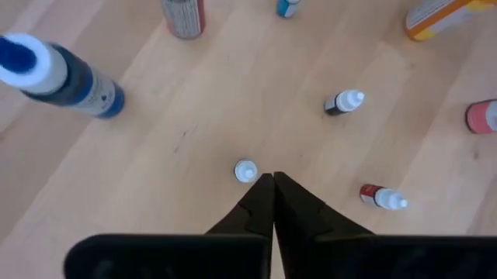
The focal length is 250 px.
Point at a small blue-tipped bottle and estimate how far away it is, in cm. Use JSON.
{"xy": [42, 70], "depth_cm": 12.5}
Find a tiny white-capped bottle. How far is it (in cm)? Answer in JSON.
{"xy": [245, 167], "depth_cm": 20.2}
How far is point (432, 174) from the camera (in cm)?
25.9
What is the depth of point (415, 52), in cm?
26.2
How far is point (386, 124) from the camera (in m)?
0.254
